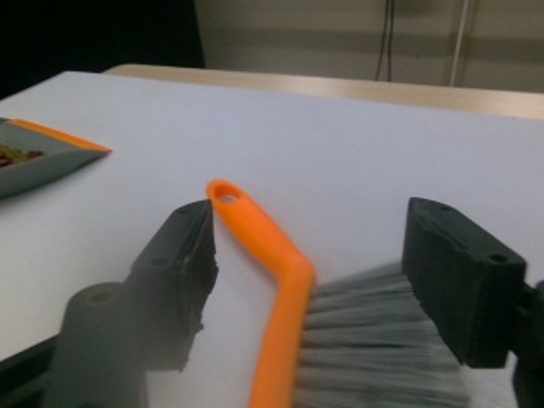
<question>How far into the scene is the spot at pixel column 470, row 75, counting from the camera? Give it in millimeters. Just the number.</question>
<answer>1276</answer>
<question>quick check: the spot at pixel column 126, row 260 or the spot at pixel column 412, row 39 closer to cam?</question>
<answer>spot at pixel column 126, row 260</answer>
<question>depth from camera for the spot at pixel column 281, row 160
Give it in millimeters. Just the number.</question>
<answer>289</answer>
